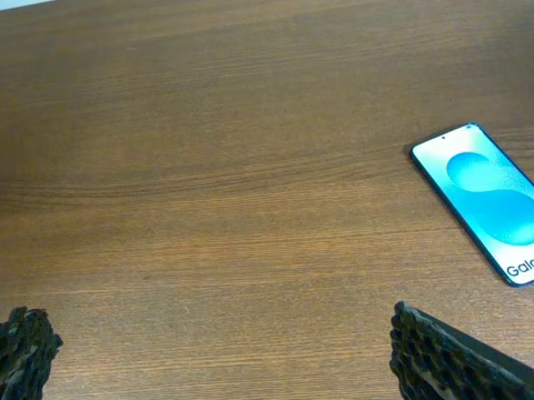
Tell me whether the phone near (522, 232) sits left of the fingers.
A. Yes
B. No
B
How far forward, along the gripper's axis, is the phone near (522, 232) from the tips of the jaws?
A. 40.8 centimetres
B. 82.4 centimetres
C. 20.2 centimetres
C
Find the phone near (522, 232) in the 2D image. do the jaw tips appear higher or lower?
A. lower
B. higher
A
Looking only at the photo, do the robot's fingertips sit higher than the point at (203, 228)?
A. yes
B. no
B
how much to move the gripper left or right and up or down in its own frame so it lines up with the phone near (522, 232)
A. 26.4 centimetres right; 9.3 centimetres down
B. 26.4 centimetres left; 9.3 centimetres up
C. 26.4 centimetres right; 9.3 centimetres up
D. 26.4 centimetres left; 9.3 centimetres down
A
